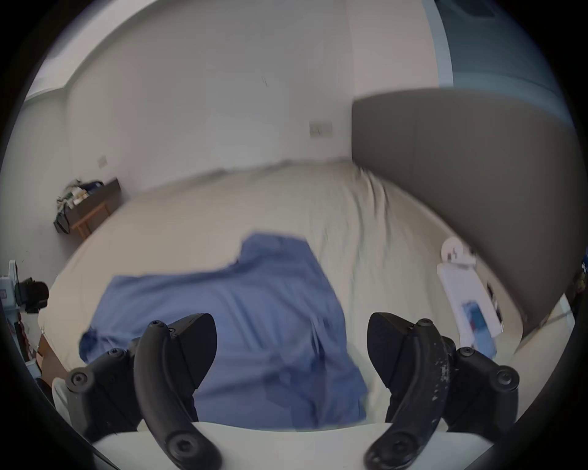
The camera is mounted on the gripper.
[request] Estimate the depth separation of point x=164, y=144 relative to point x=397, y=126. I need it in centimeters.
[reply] Approximately 42.0 cm.
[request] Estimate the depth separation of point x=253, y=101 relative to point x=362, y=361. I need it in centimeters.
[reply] About 78.0 cm further away.
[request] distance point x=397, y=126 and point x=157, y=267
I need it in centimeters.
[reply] I get 112.0 cm.
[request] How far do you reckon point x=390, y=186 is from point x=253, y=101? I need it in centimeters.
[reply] Approximately 109.4 cm.
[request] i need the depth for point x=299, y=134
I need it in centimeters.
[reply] 118.1 cm, roughly.
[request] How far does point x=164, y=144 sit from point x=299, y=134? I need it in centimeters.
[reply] Looks like 112.6 cm.
